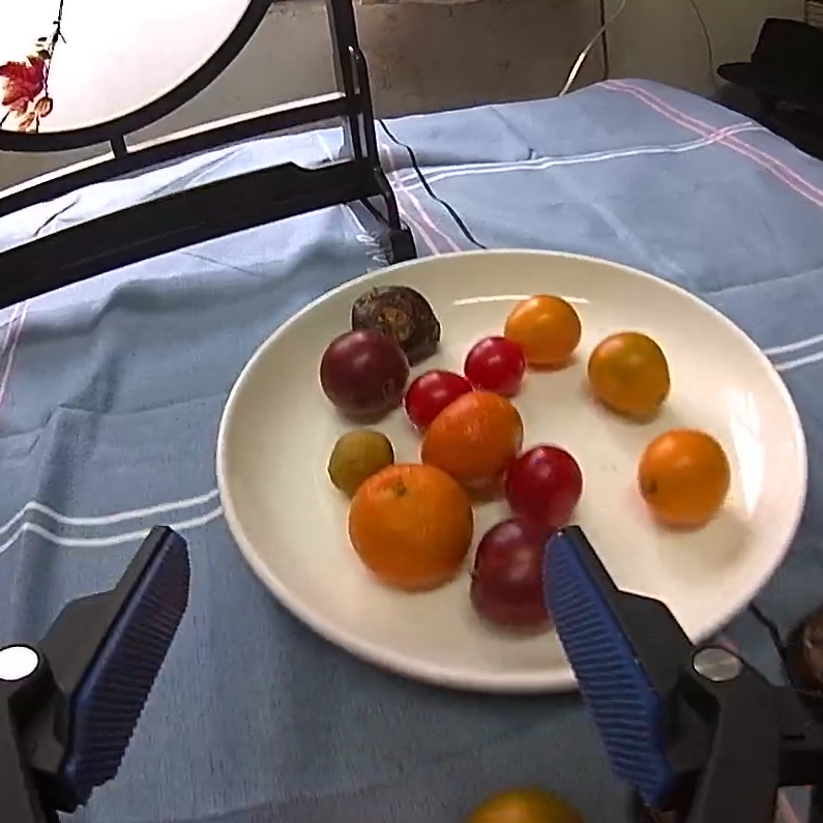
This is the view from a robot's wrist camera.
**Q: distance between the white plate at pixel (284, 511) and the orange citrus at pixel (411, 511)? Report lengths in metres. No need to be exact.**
0.06 metres

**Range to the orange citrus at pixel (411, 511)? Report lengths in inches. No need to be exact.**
9 inches

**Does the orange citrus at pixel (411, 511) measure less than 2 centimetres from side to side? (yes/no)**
no

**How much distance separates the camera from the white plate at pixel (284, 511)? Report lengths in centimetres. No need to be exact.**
26 centimetres

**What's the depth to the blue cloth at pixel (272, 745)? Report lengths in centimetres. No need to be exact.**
19 centimetres

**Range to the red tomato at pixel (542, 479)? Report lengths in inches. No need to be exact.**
9 inches

